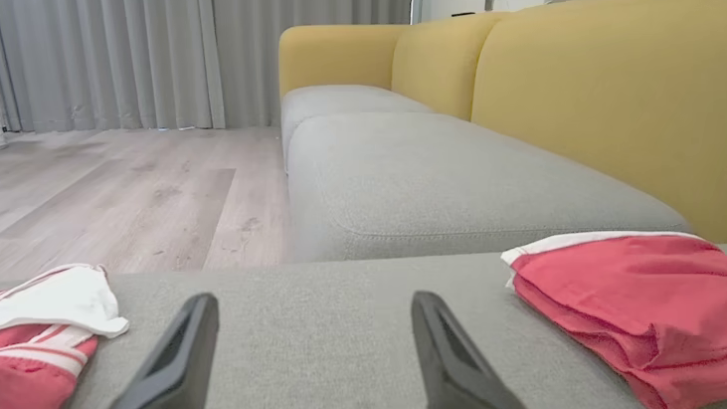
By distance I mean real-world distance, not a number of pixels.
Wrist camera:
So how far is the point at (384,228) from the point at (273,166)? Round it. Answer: 181 centimetres
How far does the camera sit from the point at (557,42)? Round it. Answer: 126 centimetres
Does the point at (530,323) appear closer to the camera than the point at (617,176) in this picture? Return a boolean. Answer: True
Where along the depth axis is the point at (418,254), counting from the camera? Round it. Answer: 67 centimetres
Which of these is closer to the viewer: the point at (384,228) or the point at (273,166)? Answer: The point at (384,228)
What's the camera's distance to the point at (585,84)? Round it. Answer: 112 centimetres
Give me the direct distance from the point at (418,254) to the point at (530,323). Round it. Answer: 33 centimetres
